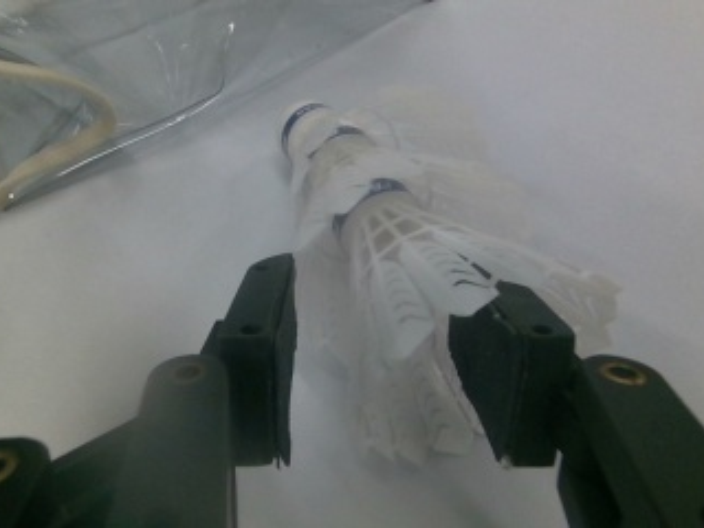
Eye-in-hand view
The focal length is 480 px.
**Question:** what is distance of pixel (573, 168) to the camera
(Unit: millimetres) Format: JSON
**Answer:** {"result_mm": 175}

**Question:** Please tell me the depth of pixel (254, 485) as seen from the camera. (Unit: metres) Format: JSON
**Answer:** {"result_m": 0.12}

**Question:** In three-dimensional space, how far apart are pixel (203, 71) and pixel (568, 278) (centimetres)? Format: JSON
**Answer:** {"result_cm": 20}

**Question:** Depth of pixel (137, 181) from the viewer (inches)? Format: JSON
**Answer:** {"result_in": 8}

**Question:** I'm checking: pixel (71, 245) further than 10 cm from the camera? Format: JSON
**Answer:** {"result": true}

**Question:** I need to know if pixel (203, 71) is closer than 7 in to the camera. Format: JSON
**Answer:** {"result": false}

